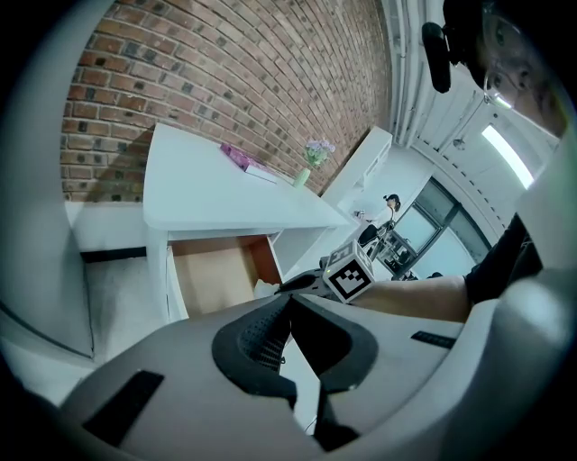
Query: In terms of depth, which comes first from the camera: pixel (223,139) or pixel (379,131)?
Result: Pixel (223,139)
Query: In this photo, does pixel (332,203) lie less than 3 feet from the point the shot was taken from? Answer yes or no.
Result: No
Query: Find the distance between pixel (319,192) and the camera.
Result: 6.3 feet
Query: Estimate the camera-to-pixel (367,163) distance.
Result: 5.0 feet
